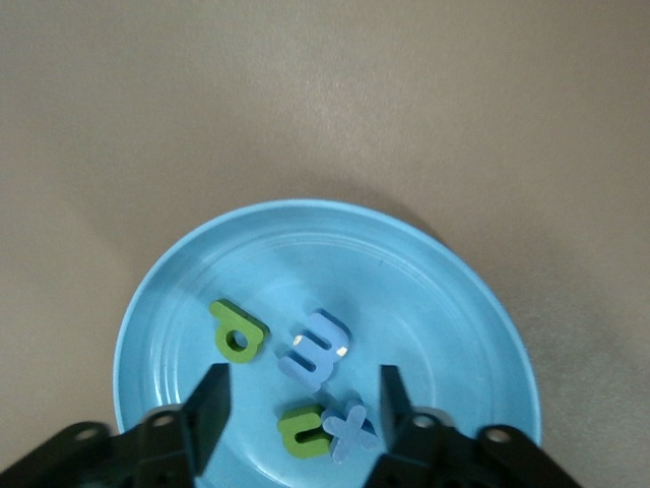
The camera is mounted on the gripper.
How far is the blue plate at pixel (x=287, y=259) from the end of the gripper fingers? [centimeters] 6.3 centimeters.
